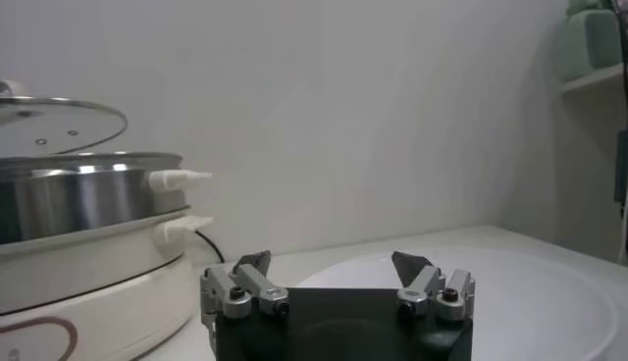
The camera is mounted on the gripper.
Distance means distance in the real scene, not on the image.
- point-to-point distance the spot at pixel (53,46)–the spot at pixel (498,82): 94.9 centimetres.
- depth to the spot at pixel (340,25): 67.0 centimetres.
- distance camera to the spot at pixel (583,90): 65.8 centimetres.
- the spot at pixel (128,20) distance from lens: 68.4 centimetres.
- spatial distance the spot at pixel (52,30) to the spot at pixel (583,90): 111.6 centimetres.
